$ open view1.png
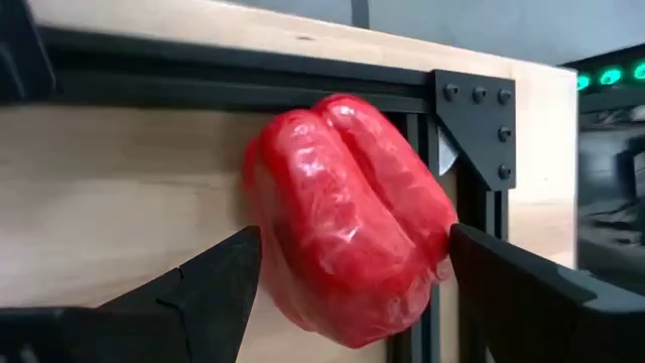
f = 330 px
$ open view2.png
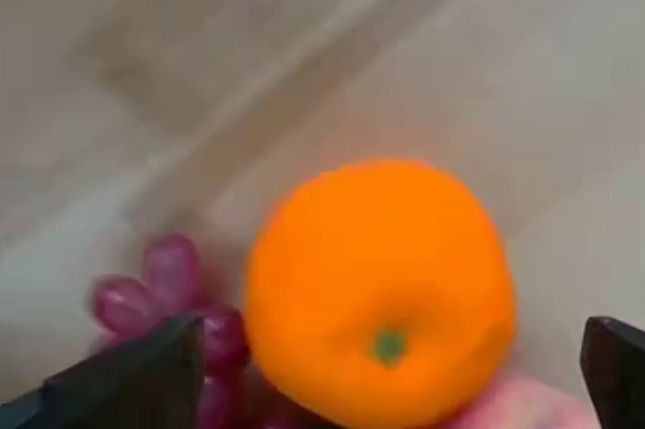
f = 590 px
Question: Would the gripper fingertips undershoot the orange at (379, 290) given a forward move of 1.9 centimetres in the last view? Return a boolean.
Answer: True

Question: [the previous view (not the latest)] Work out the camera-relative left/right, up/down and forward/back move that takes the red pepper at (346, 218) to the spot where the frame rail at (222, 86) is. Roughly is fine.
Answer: 5 centimetres to the left, then 5 centimetres up, then 3 centimetres forward.

